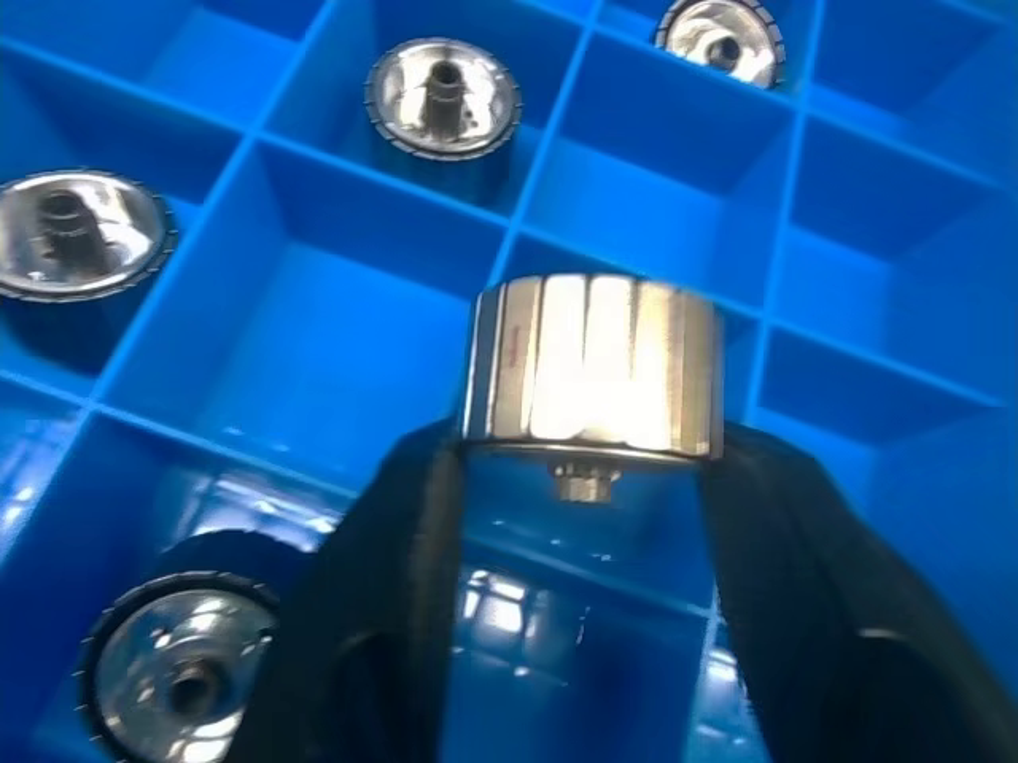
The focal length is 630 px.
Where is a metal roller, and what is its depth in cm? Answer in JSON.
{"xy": [592, 371], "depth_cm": 8.8}
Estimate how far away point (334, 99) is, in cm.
15.3
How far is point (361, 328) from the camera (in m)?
0.149
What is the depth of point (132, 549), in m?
0.124
